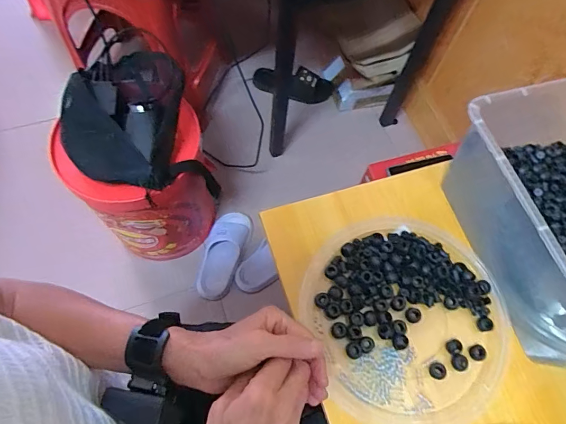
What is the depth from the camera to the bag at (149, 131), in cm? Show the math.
Edges: (71, 75), (217, 197)
True size parallel to the image plane: about 34.5 cm
Apparent size = sqrt((217 - 71)^2 + (197 - 75)^2) = 190 px
Focal length: about 400 px
Distance = focal length * true size / apparent size = 400 * 34.5 / 190 = 72.6 cm
